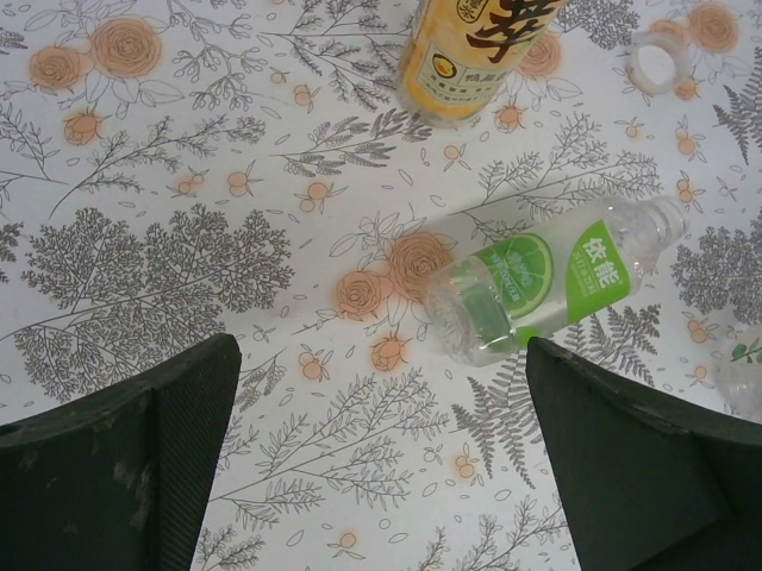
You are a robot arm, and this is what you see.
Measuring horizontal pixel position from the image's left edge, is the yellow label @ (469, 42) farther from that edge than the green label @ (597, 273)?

no

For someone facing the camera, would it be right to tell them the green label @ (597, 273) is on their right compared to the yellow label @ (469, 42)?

no

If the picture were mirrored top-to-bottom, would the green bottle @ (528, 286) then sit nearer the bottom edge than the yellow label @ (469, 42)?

no

